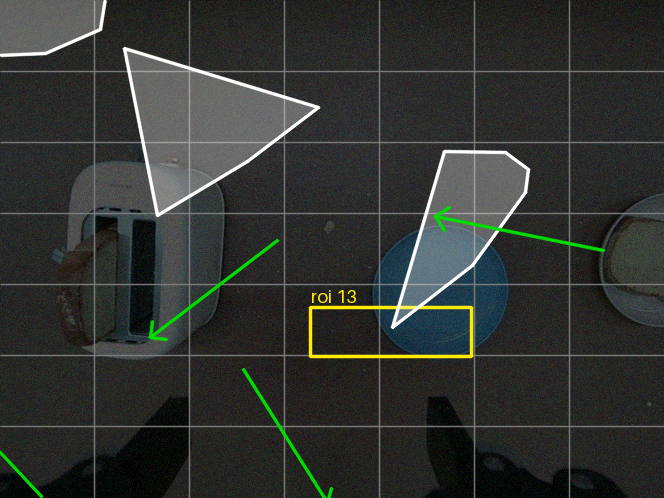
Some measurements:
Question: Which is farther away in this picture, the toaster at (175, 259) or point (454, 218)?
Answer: point (454, 218)

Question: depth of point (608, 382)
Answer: 624 mm

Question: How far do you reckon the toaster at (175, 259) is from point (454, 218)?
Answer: 387 mm

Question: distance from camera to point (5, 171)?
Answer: 580 mm

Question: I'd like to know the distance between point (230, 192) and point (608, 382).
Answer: 650 mm

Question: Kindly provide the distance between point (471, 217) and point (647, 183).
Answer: 264 mm

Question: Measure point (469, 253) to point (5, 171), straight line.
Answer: 687 mm

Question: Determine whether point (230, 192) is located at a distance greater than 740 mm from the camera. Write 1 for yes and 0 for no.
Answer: 0

